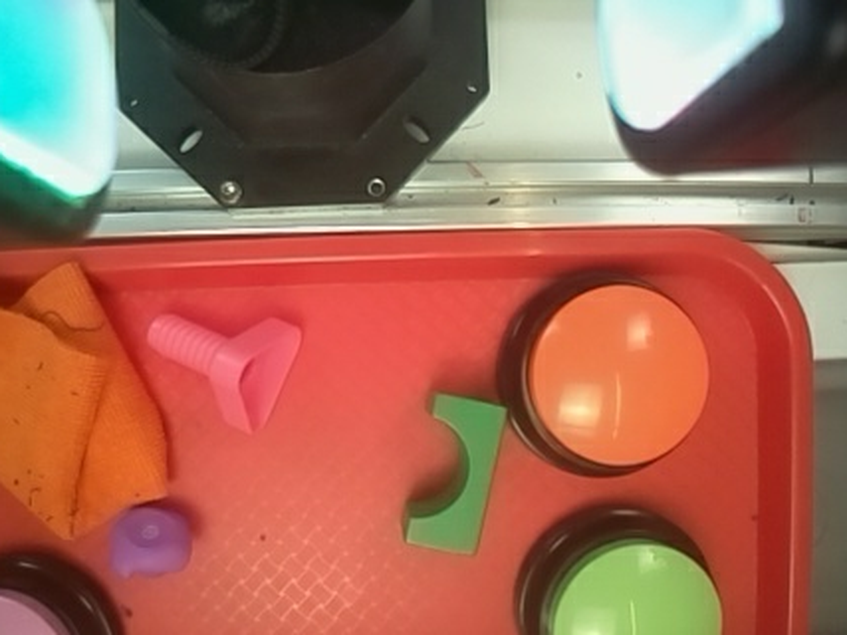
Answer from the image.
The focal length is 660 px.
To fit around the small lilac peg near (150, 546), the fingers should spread 32 millimeters.
